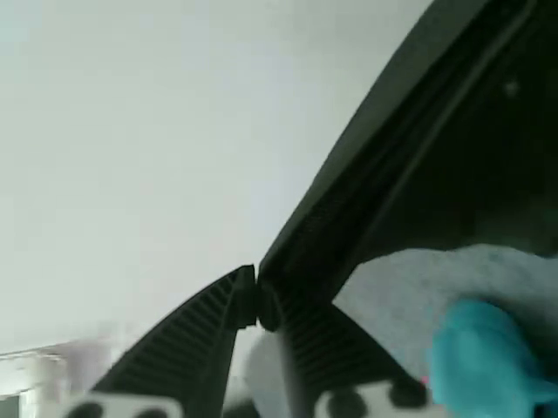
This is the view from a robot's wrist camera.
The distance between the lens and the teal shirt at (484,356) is 0.239 m.
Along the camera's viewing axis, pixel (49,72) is 0.276 m out.
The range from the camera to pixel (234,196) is 0.401 m.
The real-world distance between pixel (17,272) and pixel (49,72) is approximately 0.179 m.
